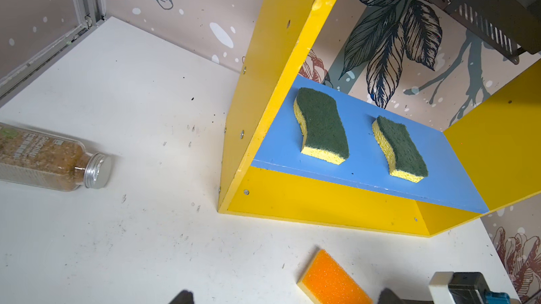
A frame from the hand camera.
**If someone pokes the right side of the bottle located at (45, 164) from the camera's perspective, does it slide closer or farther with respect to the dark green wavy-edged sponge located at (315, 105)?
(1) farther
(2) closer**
1

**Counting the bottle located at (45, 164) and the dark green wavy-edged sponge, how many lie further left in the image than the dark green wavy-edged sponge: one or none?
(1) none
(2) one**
2

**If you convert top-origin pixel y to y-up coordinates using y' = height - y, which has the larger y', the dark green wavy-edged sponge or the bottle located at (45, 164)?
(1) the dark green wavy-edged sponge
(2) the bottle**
1

